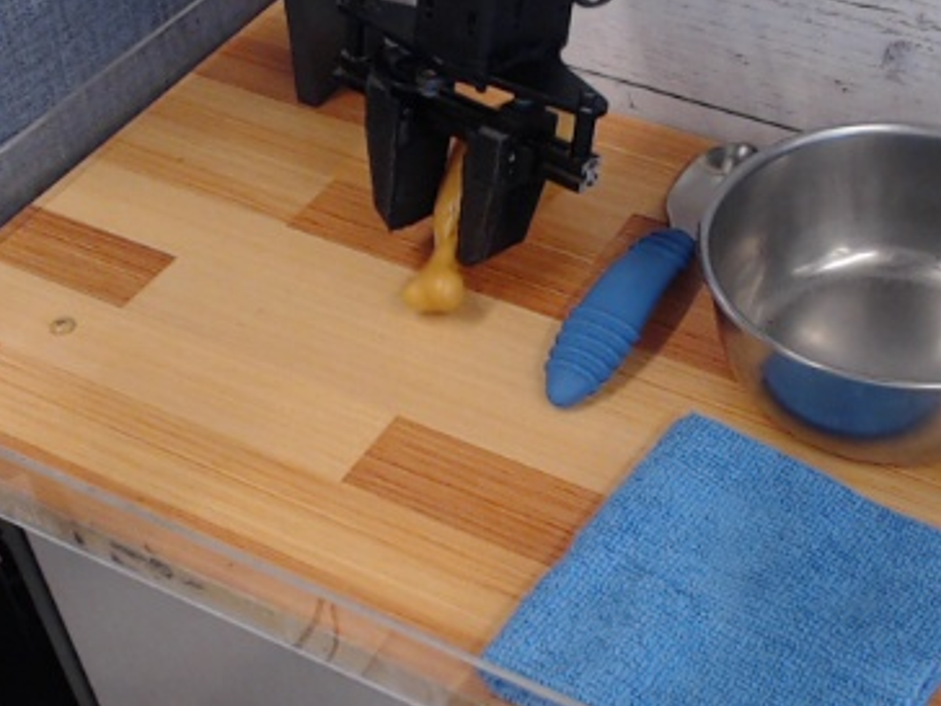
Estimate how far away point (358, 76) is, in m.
0.511
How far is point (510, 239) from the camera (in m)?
0.517
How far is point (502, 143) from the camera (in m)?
0.474
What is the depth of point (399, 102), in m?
0.495
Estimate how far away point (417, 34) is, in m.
0.480
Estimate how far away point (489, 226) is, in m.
0.493
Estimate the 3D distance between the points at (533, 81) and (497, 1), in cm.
2.6
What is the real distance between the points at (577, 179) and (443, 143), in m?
0.070
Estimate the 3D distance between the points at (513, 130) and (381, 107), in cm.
5.0
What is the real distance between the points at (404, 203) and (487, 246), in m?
0.040
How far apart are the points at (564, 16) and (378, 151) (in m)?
0.073
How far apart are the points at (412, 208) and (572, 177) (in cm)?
7.4
